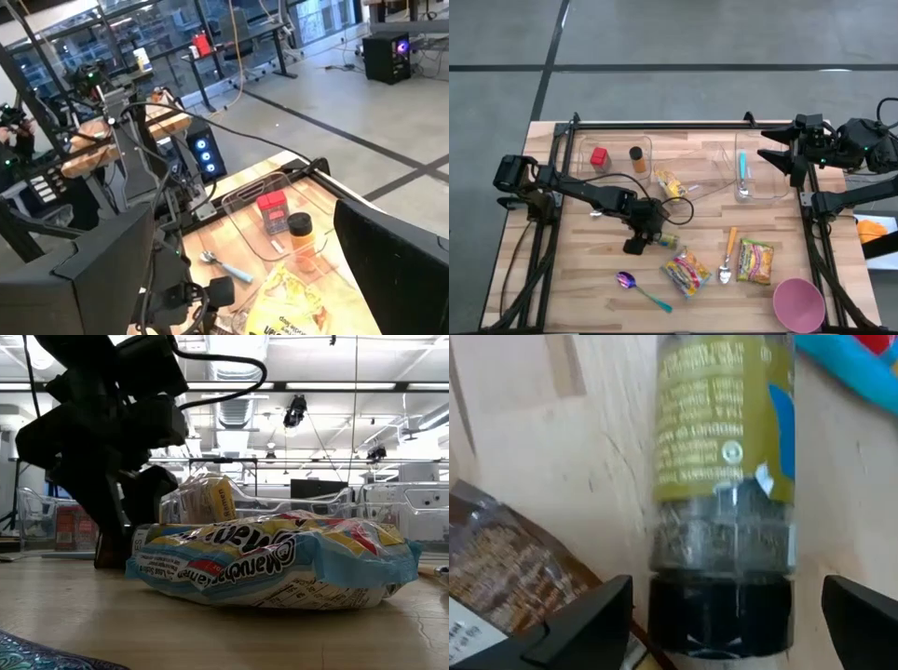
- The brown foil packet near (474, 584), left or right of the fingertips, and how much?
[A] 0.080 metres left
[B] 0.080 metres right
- [A]
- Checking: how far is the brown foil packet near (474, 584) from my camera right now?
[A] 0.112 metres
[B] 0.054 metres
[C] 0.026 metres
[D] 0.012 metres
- [A]
